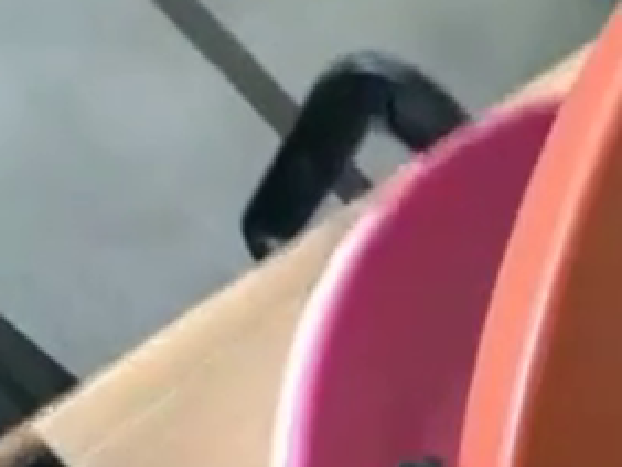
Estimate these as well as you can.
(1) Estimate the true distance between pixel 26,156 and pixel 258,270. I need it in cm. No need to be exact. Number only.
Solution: 113
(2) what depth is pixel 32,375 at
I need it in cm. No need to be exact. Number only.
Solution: 74
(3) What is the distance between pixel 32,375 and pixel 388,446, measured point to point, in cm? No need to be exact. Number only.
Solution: 60
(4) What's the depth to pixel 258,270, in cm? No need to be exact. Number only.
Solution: 39
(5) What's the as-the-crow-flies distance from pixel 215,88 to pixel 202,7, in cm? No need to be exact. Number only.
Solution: 17
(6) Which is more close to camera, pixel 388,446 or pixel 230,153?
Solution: pixel 388,446
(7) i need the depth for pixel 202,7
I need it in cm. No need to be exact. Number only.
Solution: 173
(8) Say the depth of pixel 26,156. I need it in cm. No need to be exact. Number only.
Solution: 145
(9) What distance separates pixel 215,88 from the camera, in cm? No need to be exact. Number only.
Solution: 164
